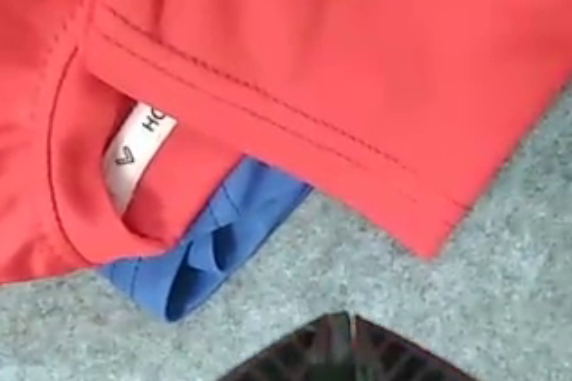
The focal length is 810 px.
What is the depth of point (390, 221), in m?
0.214
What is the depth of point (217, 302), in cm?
22.8
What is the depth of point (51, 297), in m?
0.233
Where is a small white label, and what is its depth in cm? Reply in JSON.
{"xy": [147, 127], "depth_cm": 19.6}
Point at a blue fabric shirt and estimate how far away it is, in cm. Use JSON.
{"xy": [172, 284], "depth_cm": 21.6}
